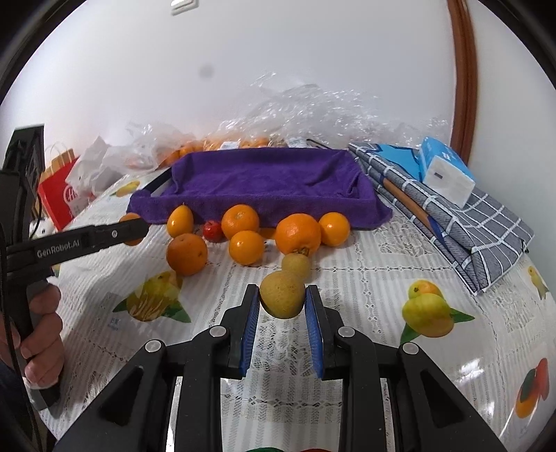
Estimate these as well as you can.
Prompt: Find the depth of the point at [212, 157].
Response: Maybe 0.402 metres.

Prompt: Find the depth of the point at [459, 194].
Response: Maybe 0.250 metres.

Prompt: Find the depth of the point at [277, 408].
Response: Maybe 0.099 metres.

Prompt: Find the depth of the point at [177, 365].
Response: Maybe 0.061 metres.

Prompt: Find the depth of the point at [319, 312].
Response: Maybe 0.089 metres.

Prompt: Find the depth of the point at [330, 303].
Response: Maybe 0.164 metres.

